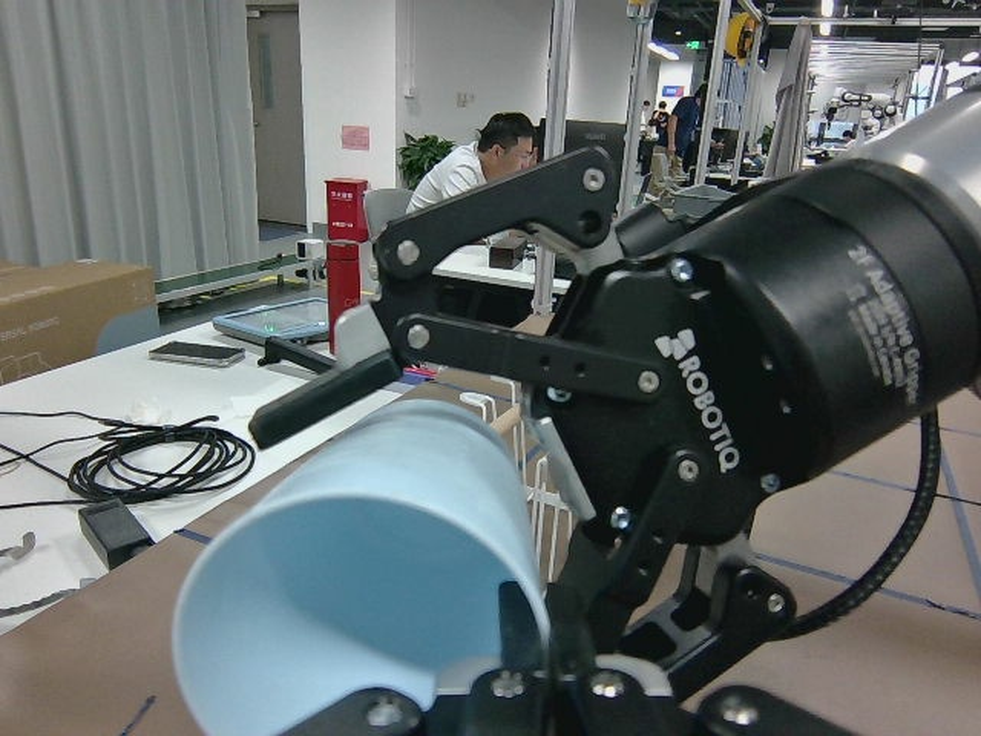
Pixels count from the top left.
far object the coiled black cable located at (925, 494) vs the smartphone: The smartphone.
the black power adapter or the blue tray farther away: The blue tray.
